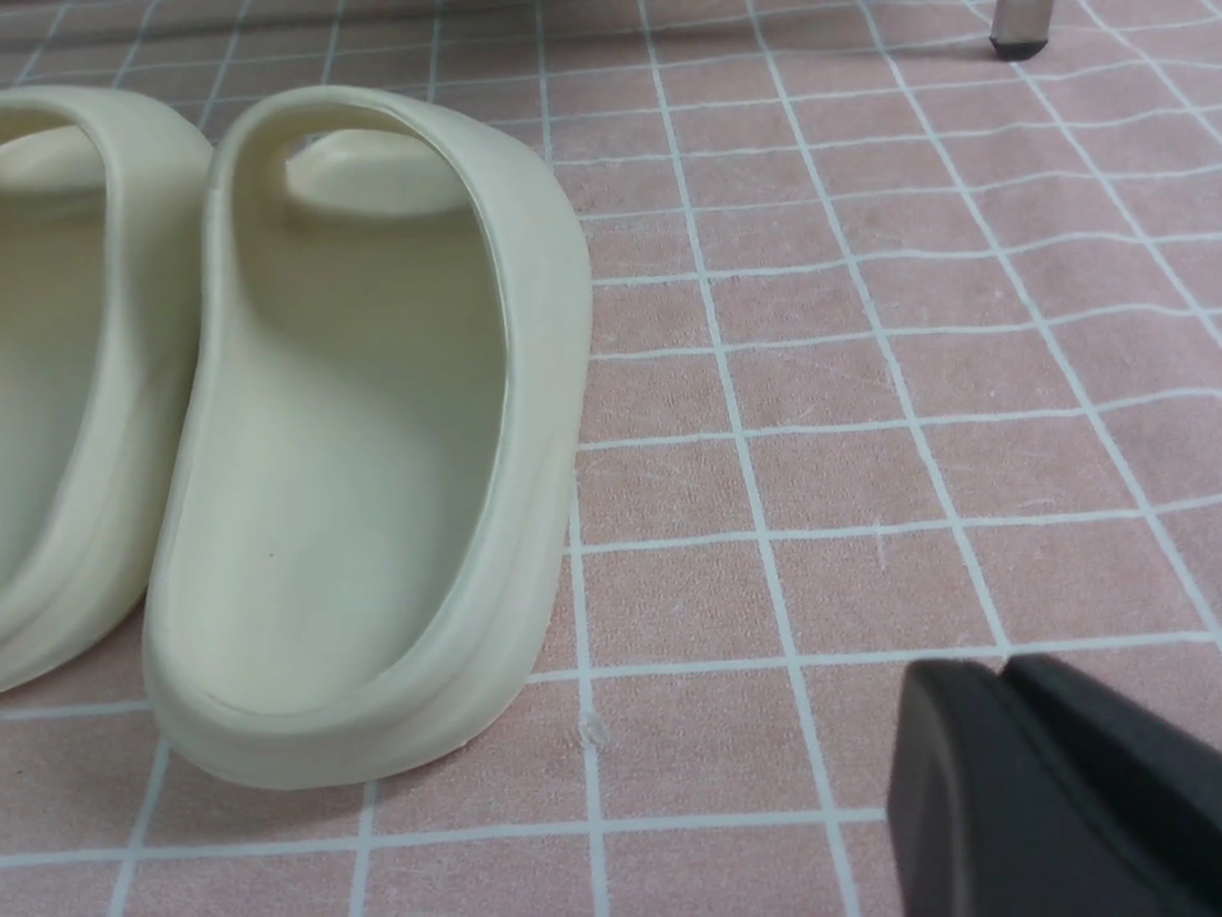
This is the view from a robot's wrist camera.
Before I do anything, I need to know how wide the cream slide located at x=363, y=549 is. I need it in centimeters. Approximately 9.9 cm
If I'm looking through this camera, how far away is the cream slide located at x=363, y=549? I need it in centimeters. Approximately 28.2 cm
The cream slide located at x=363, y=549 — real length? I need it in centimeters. Approximately 17.3 cm
